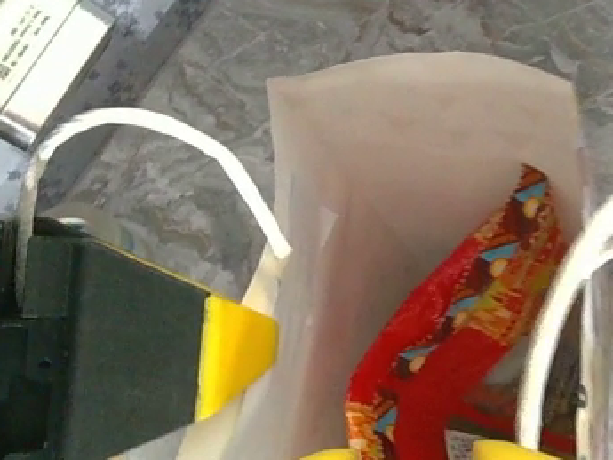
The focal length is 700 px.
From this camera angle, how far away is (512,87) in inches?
9.11

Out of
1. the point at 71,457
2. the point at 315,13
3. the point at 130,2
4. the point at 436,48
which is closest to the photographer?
the point at 71,457

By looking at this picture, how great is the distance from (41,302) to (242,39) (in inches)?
19.47

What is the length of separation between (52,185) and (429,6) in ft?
1.27

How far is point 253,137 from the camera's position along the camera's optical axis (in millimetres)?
592

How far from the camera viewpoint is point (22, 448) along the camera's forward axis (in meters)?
0.19

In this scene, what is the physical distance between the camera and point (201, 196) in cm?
59.0

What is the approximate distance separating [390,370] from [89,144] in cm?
50.1

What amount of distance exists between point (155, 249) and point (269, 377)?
37.5 centimetres

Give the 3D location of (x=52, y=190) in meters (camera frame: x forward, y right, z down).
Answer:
(0.686, -0.234, -0.037)

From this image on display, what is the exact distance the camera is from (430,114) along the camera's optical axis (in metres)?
0.26

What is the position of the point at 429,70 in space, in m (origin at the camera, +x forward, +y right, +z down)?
(0.238, 0.043, -0.056)

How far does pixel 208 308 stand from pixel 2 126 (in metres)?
0.07

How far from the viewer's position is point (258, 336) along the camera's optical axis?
21.6cm

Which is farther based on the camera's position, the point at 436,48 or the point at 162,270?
the point at 436,48

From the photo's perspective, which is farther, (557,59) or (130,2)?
(130,2)

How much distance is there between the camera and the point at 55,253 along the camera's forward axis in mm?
187

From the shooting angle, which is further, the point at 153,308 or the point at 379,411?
the point at 379,411

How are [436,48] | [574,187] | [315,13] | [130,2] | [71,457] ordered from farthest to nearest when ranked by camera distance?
[130,2], [315,13], [436,48], [574,187], [71,457]

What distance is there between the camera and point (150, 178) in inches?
24.45

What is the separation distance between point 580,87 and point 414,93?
0.30 metres

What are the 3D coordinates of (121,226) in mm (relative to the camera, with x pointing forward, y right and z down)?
(608, -152, -3)

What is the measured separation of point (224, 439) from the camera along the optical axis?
21.2 cm
